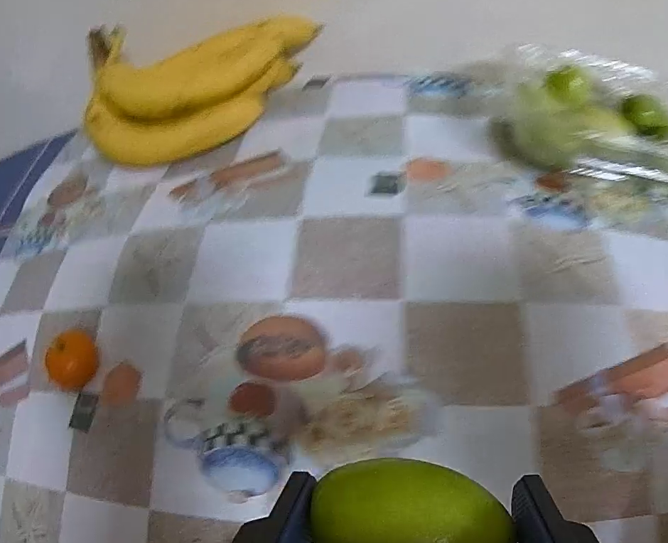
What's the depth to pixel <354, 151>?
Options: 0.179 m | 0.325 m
0.325 m
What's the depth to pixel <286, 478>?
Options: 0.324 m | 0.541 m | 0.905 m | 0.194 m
0.194 m
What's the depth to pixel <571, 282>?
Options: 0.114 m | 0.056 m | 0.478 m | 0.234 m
0.234 m
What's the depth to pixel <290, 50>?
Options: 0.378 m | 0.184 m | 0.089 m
0.378 m
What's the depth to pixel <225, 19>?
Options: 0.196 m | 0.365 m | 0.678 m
0.365 m
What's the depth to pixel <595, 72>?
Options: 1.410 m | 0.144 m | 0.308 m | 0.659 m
0.308 m
